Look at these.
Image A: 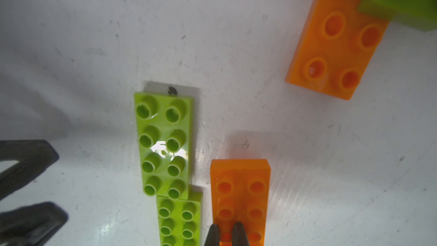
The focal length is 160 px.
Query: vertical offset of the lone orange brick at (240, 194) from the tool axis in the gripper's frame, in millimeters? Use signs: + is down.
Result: -23
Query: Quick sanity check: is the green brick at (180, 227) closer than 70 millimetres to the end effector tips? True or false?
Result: true
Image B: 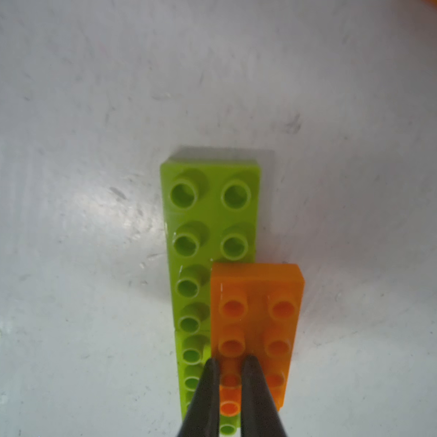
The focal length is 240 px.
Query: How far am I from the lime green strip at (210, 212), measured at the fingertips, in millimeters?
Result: 56
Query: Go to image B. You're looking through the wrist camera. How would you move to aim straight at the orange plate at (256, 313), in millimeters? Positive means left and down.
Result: (-12, -24)
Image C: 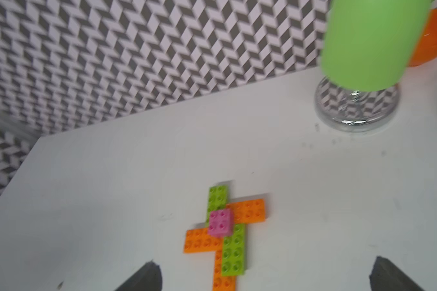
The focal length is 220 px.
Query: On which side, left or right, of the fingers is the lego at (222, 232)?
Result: left
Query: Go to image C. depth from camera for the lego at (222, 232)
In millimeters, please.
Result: 293
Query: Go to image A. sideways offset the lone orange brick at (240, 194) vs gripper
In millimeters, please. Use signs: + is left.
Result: -12
